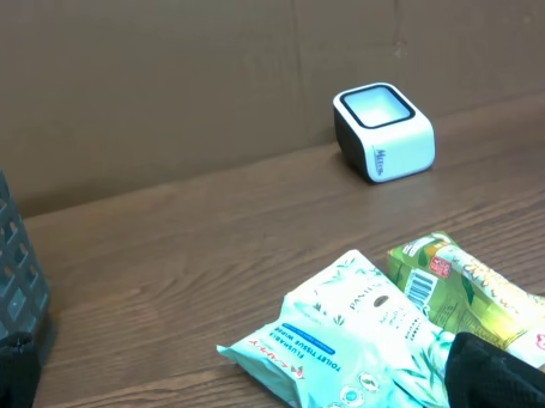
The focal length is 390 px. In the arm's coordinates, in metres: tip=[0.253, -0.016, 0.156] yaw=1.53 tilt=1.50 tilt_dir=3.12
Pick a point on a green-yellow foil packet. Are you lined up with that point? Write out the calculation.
Green-yellow foil packet: at (470, 300)
Where the gripper would land, going straight down: below the picture
Offset right in the picture ≈ 0.130 m
Offset up in the picture ≈ 0.122 m
Picture right, in the arm's axes = (cos(yaw), sin(yaw)) = (cos(1.53), sin(1.53)) = (0.041, 0.999)
Picture up, in the arm's axes = (-sin(yaw), cos(yaw)) = (-0.999, 0.041)
Move = offset right × picture right + offset up × picture up = 0.130 × (0.041, 0.999) + 0.122 × (-0.999, 0.041) = (-0.117, 0.135) m
Target = tip + move = (0.253, -0.016) + (-0.117, 0.135) = (0.136, 0.119) m
Distance to move = √((-0.117)² + 0.135²) = 0.179 m
Lined up (within 0.02 m)? 0.179 ≥ 0.02, so no
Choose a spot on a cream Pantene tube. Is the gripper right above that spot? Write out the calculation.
Cream Pantene tube: at (350, 291)
Where the gripper would land, going straight down: below the picture
Offset right in the picture ≈ 0.062 m
Offset up in the picture ≈ 0.161 m
Picture right, in the arm's axes = (cos(yaw), sin(yaw)) = (cos(1.53), sin(1.53)) = (0.041, 0.999)
Picture up, in the arm's axes = (-sin(yaw), cos(yaw)) = (-0.999, 0.041)
Move = offset right × picture right + offset up × picture up = 0.062 × (0.041, 0.999) + 0.161 × (-0.999, 0.041) = (-0.158, 0.069) m
Target = tip + move = (0.253, -0.016) + (-0.158, 0.069) = (0.095, 0.053) m
Distance to move = √((-0.158)² + 0.069²) = 0.172 m
Lined up (within 0.02 m)? 0.172 ≥ 0.02, so no
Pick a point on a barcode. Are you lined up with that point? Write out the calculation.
Barcode: at (422, 281)
Where the gripper would land, going straight down: below the picture
Offset right in the picture ≈ 0.115 m
Offset up in the picture ≈ 0.158 m
Picture right, in the arm's axes = (cos(yaw), sin(yaw)) = (cos(1.53), sin(1.53)) = (0.041, 0.999)
Picture up, in the arm's axes = (-sin(yaw), cos(yaw)) = (-0.999, 0.041)
Move = offset right × picture right + offset up × picture up = 0.115 × (0.041, 0.999) + 0.158 × (-0.999, 0.041) = (-0.153, 0.121) m
Target = tip + move = (0.253, -0.016) + (-0.153, 0.121) = (0.100, 0.105) m
Distance to move = √((-0.153)² + 0.121²) = 0.195 m
Lined up (within 0.02 m)? 0.195 ≥ 0.02, so no
